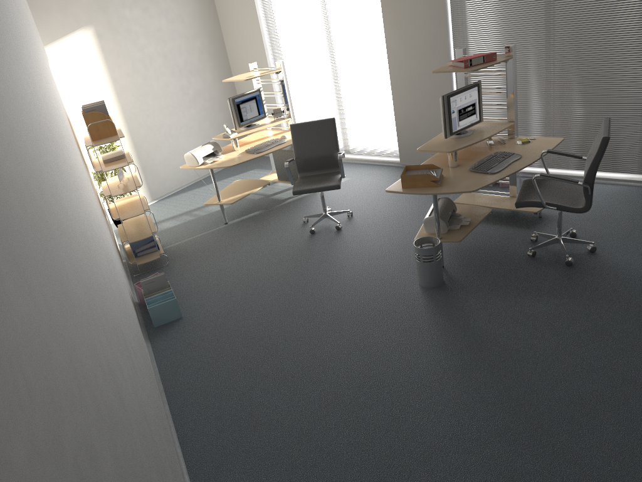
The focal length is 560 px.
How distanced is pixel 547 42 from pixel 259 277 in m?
3.63

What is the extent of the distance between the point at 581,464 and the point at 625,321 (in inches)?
51.2

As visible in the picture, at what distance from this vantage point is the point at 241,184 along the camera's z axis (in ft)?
22.3

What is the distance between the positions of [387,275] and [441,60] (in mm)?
2807

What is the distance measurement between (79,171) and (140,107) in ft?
12.3

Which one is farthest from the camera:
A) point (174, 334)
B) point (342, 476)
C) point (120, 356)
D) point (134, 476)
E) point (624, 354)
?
point (174, 334)

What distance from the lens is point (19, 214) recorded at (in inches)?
45.0

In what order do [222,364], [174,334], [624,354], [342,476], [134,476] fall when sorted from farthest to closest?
[174,334]
[222,364]
[624,354]
[342,476]
[134,476]

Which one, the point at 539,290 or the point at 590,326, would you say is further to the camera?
the point at 539,290

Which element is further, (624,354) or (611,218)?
(611,218)

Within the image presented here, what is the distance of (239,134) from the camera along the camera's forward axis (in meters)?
6.52

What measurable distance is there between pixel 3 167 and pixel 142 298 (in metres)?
4.08

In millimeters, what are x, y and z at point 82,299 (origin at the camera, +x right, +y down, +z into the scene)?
(-702, 171, 1637)

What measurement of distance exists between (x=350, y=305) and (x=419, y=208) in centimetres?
186

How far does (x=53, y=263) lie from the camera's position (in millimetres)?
1346

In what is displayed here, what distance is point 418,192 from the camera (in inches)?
174

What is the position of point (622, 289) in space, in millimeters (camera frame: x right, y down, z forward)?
(2190, 348, 4033)

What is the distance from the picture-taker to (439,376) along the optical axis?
355cm

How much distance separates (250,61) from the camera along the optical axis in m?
8.04

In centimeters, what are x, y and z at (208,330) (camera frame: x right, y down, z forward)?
(-92, 73, 452)

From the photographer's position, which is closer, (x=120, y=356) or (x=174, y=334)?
(x=120, y=356)

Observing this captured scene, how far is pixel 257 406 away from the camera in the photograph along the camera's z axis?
3.61 m

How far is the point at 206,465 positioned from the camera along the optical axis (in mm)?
3237
